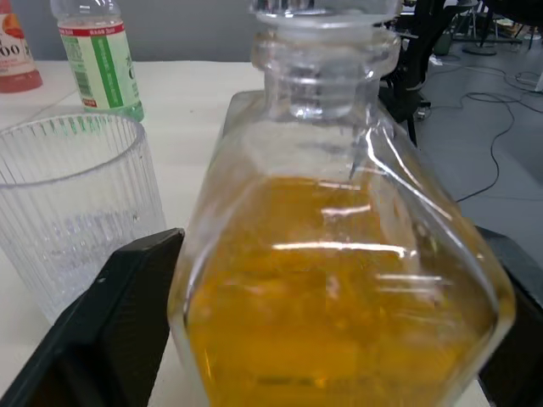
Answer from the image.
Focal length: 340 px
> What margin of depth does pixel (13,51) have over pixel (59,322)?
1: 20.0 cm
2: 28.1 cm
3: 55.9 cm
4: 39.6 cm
4
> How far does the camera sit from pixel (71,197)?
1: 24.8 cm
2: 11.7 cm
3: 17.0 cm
2
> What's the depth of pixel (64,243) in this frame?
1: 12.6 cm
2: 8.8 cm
1
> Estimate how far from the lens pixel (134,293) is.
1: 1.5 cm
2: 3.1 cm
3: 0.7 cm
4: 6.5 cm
4
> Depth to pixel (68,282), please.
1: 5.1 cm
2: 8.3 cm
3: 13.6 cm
3
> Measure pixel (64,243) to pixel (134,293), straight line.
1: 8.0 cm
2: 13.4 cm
1
